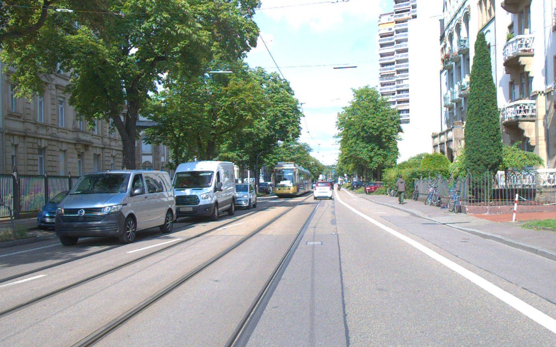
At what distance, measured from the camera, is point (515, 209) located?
71.5ft

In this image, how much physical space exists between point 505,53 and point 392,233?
832 inches

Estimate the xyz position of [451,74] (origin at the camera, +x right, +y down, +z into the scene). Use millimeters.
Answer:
(16414, -8914, 51303)

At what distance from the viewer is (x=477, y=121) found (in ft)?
77.3

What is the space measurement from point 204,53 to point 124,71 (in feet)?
12.2

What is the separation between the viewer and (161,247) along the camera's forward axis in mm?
13336

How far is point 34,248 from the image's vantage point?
49.7 feet

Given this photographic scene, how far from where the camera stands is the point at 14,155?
118 feet

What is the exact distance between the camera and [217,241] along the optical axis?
14401mm

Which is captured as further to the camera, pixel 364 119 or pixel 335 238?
pixel 364 119

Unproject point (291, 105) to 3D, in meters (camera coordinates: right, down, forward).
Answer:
(1.68, -8.32, 70.18)

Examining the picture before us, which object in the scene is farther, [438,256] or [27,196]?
[27,196]

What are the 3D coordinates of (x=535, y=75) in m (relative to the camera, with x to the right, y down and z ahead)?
(14.23, -5.15, 29.93)

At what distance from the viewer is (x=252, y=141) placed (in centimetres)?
7526

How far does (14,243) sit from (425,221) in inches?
537

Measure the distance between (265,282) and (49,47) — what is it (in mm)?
17346

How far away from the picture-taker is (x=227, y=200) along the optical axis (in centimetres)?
2475

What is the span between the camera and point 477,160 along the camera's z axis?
23589 mm

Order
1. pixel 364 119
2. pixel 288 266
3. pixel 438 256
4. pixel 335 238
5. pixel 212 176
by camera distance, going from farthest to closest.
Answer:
pixel 364 119 → pixel 212 176 → pixel 335 238 → pixel 438 256 → pixel 288 266

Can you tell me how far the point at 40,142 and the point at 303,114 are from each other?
4540 centimetres

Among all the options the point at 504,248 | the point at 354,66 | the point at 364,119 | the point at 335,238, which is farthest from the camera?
the point at 364,119

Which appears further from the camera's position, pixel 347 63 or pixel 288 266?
pixel 347 63

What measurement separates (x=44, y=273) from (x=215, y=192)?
1304 cm
